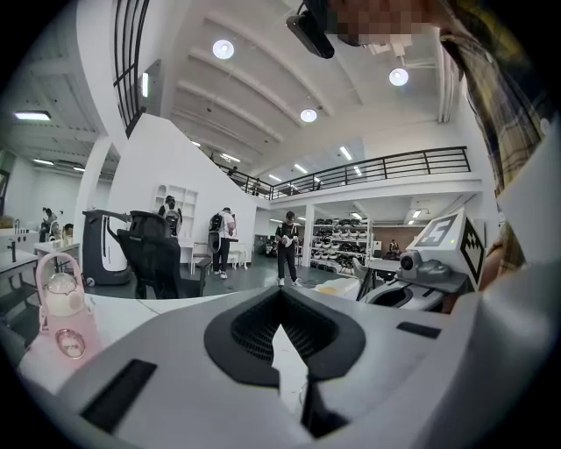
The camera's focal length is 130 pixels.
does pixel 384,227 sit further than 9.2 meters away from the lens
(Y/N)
N
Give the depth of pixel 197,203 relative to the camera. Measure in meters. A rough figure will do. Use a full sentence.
The camera sees pixel 197,203 at a depth of 2.9 meters.
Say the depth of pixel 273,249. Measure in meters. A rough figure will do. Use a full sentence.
The photo places pixel 273,249 at a depth of 5.8 meters.
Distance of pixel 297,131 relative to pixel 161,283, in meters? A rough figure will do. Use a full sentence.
The distance from pixel 161,283 to pixel 297,131 is 7.0 meters.
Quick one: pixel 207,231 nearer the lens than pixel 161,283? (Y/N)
N
